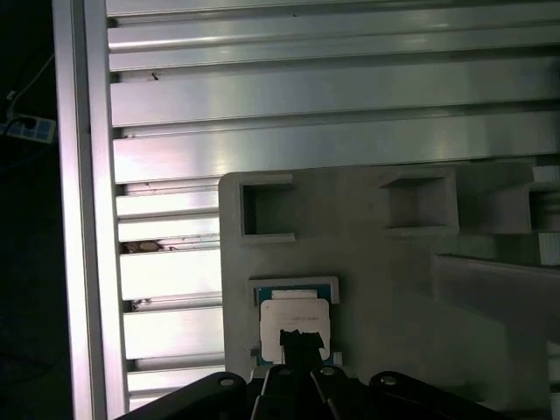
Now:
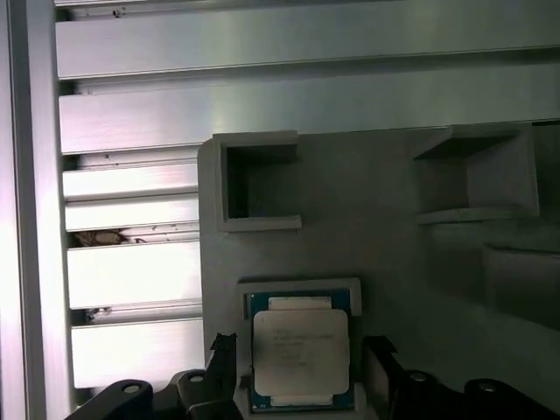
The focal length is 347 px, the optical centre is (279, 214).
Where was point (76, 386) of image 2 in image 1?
[127, 358]
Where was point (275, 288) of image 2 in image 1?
[276, 283]
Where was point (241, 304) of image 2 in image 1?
[252, 296]
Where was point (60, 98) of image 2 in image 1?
[114, 141]
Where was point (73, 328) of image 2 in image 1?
[124, 314]
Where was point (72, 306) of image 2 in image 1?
[124, 298]
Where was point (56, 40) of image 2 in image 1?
[111, 98]
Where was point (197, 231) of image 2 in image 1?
[216, 241]
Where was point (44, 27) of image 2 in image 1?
[102, 88]
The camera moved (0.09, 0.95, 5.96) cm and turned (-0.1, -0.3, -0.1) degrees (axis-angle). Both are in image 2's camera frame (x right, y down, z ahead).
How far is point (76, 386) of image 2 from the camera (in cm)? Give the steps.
In image 1: (127, 358)
Lens distortion: small
With the camera's turn undone = (127, 358) rotated by (0.1, 0.3, 0.1) degrees = (129, 357)
Shift in x = 129 − 76 = 53 px
Pixels from centre = 129 − 279 = -150 px
Depth = (focal length × move right − pixels from centre × move ahead) / shift = (347 × 0.09 − (-150) × 5.96) / 53 = (31.23 − (-894)) / 53 = 925.23 / 53 = 17.5 cm
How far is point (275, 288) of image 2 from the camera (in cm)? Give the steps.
In image 1: (276, 283)
Lens distortion: small
With the camera's turn undone = (276, 283) rotated by (0.1, 0.3, 0.1) degrees = (278, 282)
Shift in y = 282 − 288 = -6 px, too small to triangulate
Depth by eye ≈ 15.9 cm
